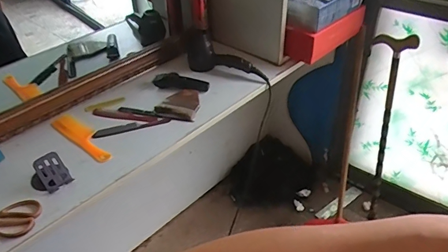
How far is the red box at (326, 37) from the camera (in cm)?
132.3
